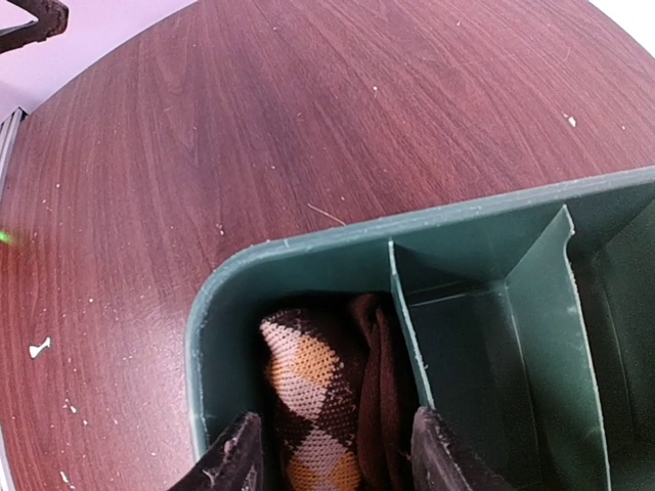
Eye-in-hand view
For this image, determine the depth of the spot at [56, 235].
[A] 235 millimetres [B] 1028 millimetres [C] 385 millimetres [D] 629 millimetres
A
Out of the spot at [229, 314] and the spot at [510, 142], which one is the farther away?
[A] the spot at [229, 314] [B] the spot at [510, 142]
B
Judging from the image, how far is the spot at [360, 105] from the spot at [538, 119]?
[A] 124 millimetres [B] 57 millimetres
A
If I drew a straight line from the spot at [50, 326] to the spot at [229, 314], how long would it be?
[A] 216 millimetres [B] 342 millimetres
A
I'm wondering how far the spot at [510, 142] is from the spot at [56, 235].
[A] 246 millimetres [B] 358 millimetres
B
